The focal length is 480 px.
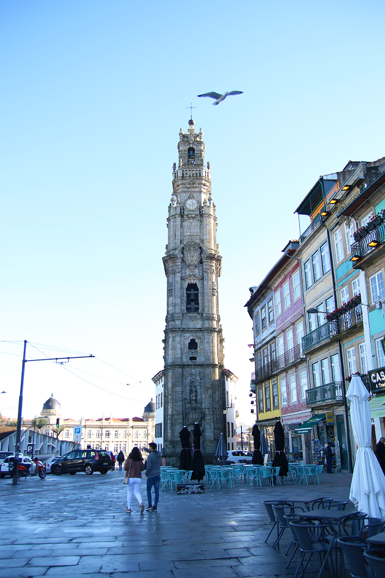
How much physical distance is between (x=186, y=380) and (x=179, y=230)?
16835mm

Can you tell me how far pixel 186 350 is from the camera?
49938 millimetres

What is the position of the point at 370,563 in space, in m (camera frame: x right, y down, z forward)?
(1.68, 2.59, 4.54)

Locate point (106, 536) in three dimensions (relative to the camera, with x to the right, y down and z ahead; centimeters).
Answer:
(-160, 460, 895)

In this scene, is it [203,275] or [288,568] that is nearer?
[288,568]

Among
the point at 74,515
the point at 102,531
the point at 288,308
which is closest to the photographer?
the point at 102,531

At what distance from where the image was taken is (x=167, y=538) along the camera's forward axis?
28.6 ft

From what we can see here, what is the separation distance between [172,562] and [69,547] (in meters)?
1.97

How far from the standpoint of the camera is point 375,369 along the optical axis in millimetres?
19812

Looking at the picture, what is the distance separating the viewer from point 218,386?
49.4 meters

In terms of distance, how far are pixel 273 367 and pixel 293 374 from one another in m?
3.83

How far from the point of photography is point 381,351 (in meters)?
20.1

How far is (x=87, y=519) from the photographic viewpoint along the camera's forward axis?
11.1 meters

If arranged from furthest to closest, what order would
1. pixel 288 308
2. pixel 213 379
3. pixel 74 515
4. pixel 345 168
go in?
pixel 213 379, pixel 288 308, pixel 345 168, pixel 74 515

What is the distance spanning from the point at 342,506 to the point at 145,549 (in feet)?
11.9

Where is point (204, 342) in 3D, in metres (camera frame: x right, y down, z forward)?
(1.22, 5.60, 50.12)

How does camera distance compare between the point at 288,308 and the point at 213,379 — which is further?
the point at 213,379

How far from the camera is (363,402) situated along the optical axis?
31.8 feet

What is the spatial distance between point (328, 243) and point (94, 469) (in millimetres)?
21239

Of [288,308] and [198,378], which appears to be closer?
[288,308]

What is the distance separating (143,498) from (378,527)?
1086cm

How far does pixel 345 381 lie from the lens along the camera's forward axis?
945 inches

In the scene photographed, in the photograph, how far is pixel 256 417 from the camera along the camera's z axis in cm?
4272
